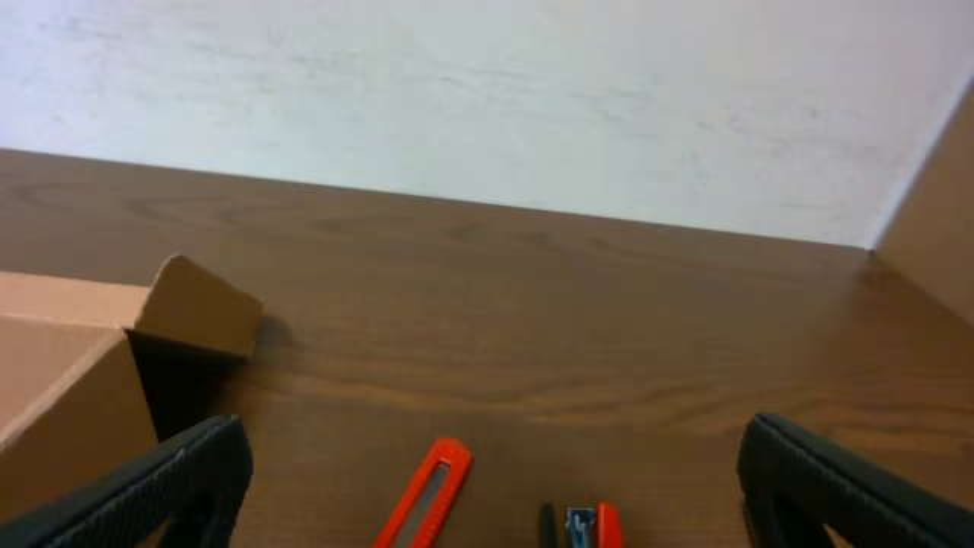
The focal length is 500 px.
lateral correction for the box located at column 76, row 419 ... left
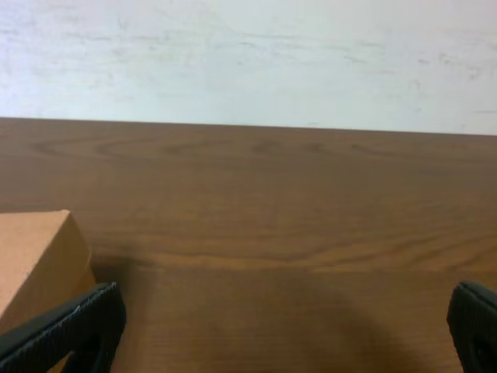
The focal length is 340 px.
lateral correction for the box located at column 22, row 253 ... left
